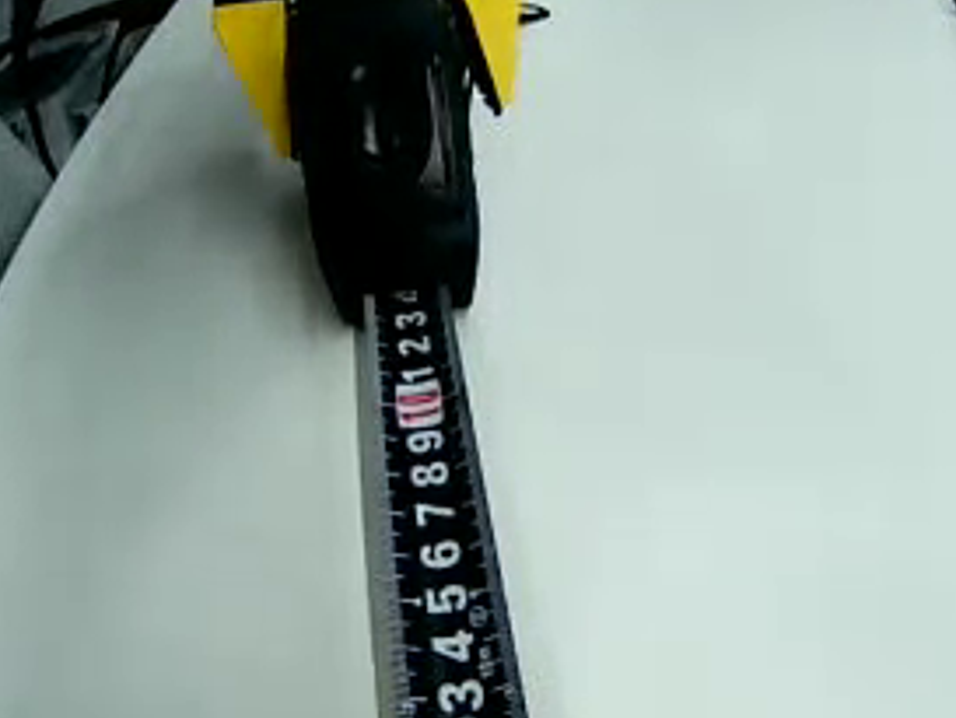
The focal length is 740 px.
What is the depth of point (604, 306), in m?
0.206
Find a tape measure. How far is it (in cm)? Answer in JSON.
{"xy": [442, 611], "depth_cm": 13.8}
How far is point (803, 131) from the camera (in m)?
0.269
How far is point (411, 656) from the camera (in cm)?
13.2
